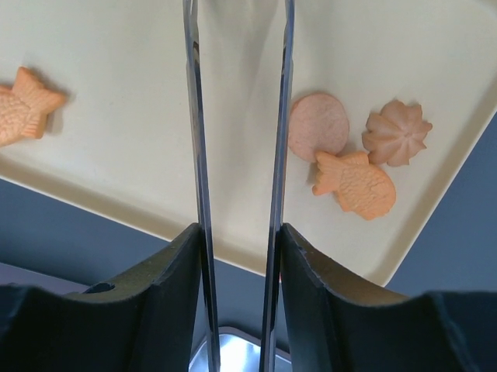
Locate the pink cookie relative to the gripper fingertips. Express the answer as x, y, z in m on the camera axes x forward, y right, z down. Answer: 0.051, 0.050, -0.060
